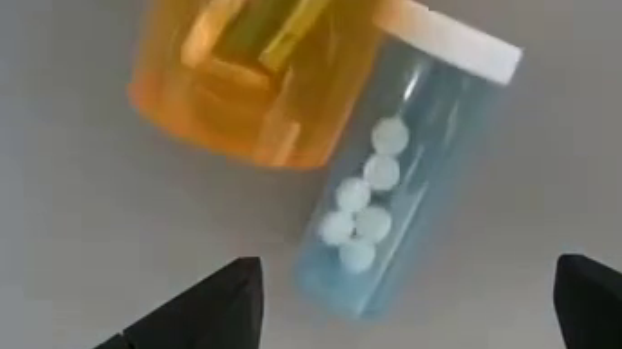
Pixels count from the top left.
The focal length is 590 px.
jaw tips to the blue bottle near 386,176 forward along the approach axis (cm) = 2.5
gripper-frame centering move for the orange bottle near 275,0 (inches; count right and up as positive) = (-1.1, 2.0)
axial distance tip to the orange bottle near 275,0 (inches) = 0.5
